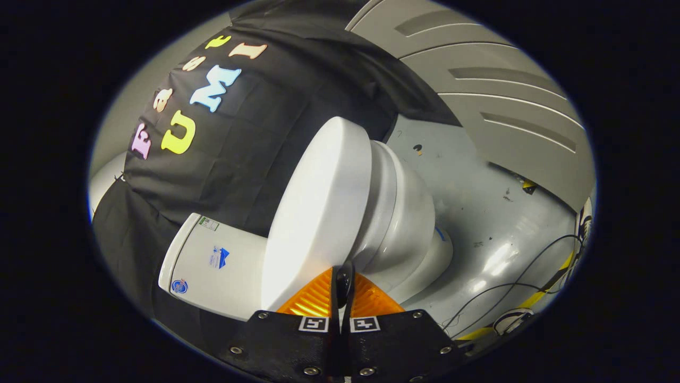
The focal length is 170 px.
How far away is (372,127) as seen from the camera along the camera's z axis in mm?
925

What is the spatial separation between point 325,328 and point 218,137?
1.122 meters

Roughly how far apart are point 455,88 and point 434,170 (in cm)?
39.2

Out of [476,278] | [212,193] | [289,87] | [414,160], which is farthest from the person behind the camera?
[212,193]

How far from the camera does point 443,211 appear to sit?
455 mm

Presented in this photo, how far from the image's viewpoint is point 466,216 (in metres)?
0.385

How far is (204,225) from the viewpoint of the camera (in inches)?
14.23

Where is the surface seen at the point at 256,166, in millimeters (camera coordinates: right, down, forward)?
(-498, -206, 879)

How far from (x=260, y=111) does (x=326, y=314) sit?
1.029 meters

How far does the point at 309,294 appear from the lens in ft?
0.313

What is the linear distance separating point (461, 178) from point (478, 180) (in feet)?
0.200

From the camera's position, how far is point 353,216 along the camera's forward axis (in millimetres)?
126

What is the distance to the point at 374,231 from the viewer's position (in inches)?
5.28

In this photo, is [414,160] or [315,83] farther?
[315,83]

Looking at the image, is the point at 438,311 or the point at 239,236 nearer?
the point at 438,311

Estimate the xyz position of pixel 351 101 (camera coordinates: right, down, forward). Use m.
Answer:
(0.038, -0.630, 0.842)

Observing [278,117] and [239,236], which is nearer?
[239,236]

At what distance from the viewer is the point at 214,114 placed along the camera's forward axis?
2.276 feet

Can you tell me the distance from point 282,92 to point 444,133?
2.761ft

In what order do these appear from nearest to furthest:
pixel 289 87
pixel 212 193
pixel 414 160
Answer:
pixel 414 160
pixel 289 87
pixel 212 193

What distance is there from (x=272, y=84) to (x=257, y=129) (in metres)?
0.316

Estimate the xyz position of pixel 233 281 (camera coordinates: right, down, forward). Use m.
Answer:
(-0.247, 0.209, 0.284)

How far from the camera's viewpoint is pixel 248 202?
3.101 ft
